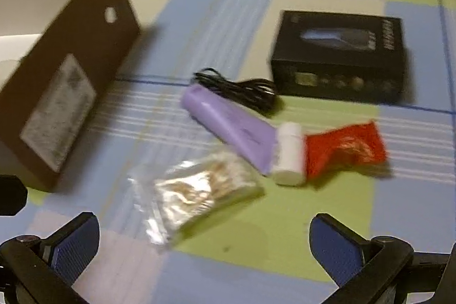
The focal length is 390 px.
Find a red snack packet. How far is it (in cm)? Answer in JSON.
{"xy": [352, 145], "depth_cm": 28.3}
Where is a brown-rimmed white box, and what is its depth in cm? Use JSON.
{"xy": [70, 27], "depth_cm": 35.5}
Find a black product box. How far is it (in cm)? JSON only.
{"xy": [326, 55], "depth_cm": 32.9}
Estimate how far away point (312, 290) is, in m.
0.25
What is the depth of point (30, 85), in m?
0.31
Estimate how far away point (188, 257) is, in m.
0.29
